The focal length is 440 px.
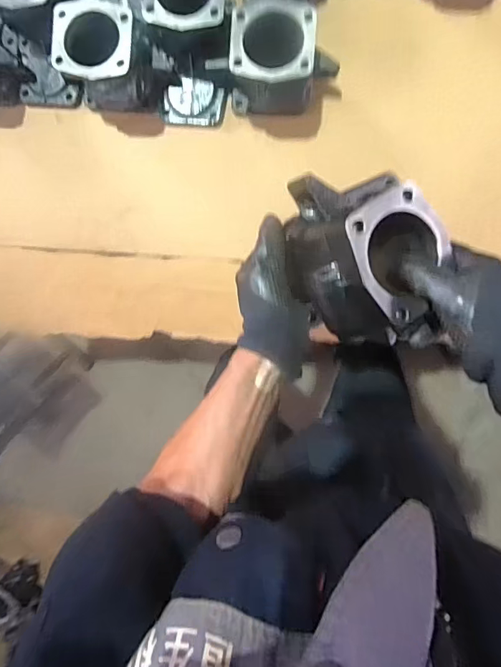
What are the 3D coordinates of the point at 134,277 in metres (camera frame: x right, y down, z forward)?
(-0.184, -0.094, 0.681)

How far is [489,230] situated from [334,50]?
34.4 cm

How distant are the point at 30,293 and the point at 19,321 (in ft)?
0.164

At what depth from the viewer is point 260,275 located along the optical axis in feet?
1.367

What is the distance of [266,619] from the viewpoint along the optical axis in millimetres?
255

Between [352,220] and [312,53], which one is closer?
[352,220]

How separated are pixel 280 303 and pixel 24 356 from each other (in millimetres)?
1041

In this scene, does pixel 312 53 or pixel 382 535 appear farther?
pixel 312 53

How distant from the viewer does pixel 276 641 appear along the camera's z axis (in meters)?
0.249

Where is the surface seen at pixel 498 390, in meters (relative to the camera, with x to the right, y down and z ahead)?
(0.180, 0.036, 0.354)

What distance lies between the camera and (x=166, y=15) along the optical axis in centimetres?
47.5

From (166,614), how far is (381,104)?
2.133ft

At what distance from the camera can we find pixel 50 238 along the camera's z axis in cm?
67.4

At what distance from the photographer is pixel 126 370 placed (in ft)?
4.760

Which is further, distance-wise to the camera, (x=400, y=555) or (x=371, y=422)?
(x=371, y=422)

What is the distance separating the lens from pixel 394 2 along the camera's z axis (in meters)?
0.578

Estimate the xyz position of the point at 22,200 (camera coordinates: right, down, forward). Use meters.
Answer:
(-0.370, -0.218, 0.659)

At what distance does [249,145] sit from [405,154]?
22.8 centimetres

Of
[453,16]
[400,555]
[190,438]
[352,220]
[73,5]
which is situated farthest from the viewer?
[453,16]

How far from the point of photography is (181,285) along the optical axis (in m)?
0.682

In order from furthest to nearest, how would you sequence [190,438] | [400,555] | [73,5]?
[73,5] > [190,438] > [400,555]

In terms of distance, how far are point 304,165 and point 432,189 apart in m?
0.189

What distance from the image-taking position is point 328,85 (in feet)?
1.964
